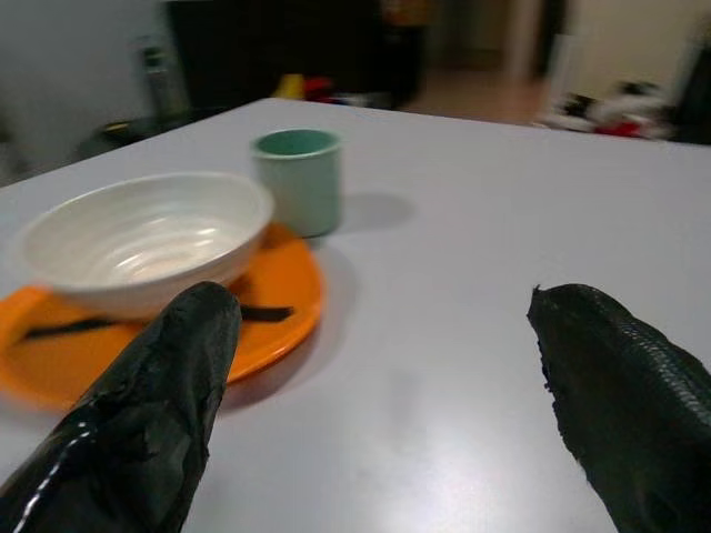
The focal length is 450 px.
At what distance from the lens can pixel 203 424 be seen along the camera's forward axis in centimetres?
7.7

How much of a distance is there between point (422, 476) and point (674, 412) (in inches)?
6.55

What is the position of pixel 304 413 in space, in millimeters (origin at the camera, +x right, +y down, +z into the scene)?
(-27, 79, 235)

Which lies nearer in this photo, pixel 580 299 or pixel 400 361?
pixel 580 299

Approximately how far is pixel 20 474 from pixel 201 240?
287 mm

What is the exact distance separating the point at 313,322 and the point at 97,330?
0.139 m

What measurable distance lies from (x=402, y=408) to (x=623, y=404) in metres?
0.175

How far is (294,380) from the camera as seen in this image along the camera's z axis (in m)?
0.254

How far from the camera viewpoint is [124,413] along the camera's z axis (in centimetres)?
6.0

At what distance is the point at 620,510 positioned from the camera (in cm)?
7.4

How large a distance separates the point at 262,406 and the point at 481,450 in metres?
0.114

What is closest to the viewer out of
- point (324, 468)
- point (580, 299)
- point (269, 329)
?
point (580, 299)

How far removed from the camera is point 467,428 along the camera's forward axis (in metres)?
0.225

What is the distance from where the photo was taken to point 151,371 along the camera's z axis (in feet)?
0.215

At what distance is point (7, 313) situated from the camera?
11.39 inches

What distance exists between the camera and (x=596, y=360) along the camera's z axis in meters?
0.078

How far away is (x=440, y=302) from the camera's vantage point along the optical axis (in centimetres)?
30.7

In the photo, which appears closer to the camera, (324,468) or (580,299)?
(580,299)

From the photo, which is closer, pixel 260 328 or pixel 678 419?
pixel 678 419

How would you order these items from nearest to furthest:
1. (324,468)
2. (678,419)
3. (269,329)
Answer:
(678,419) → (324,468) → (269,329)

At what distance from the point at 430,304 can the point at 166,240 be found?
0.645ft

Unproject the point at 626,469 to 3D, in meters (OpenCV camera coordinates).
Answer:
(0.043, 0.033, 0.071)

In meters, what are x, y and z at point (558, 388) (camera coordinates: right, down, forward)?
(0.041, 0.026, 0.092)
